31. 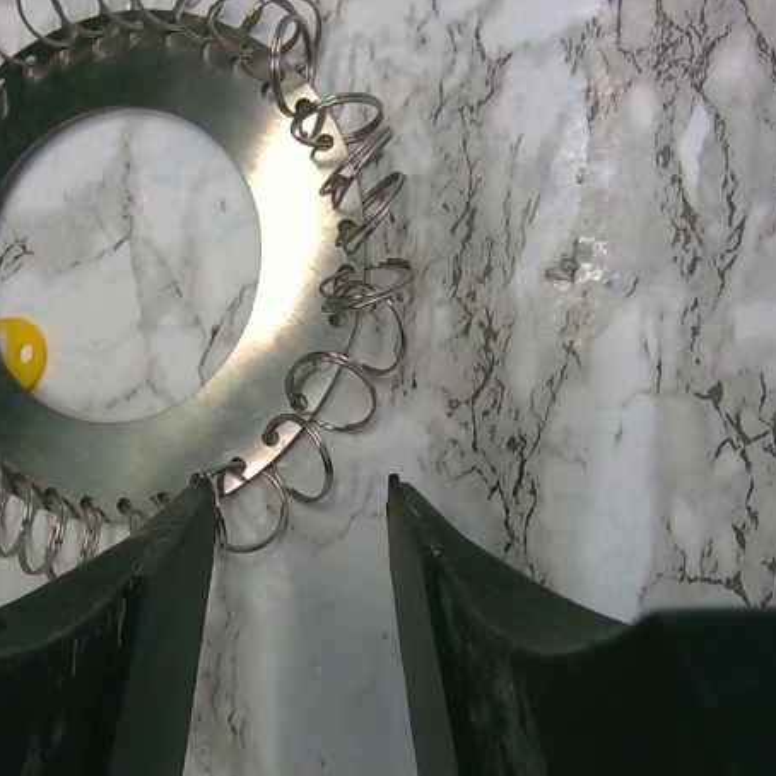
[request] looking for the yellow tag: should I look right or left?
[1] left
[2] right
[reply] 1
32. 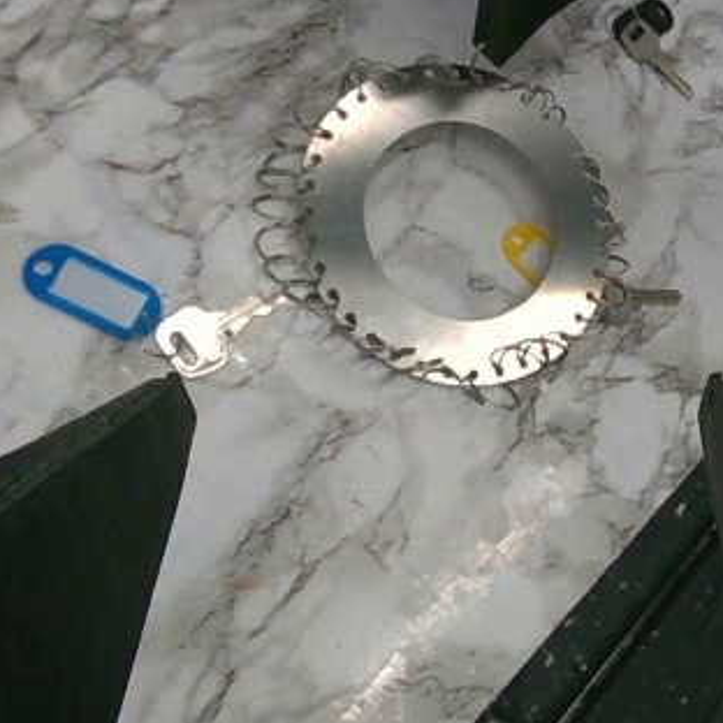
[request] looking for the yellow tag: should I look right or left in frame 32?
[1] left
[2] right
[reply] 2
